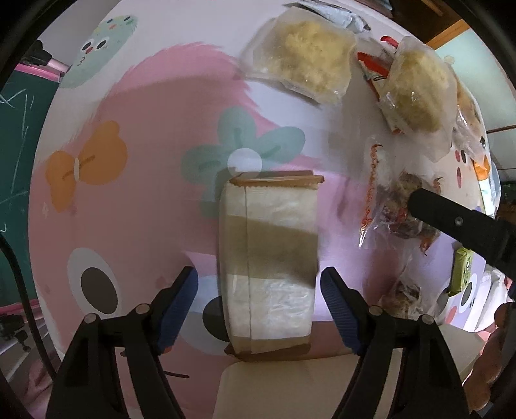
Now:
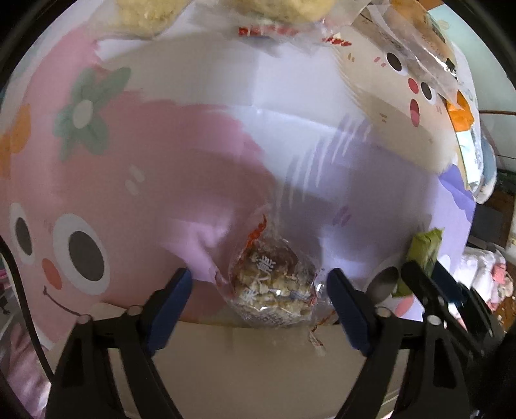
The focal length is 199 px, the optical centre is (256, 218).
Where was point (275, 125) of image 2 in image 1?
hidden
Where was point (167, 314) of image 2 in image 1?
on the gripper
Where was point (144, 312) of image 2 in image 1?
on the gripper
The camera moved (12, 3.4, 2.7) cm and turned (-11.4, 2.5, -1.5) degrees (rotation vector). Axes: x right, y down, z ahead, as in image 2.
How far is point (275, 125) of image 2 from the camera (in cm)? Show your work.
Same point in image 1: hidden, so can't triangulate
Depth ≈ 10.3 cm
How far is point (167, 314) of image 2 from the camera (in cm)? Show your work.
Same point in image 1: it moves with the camera, so can't triangulate
Depth ≈ 8.1 cm
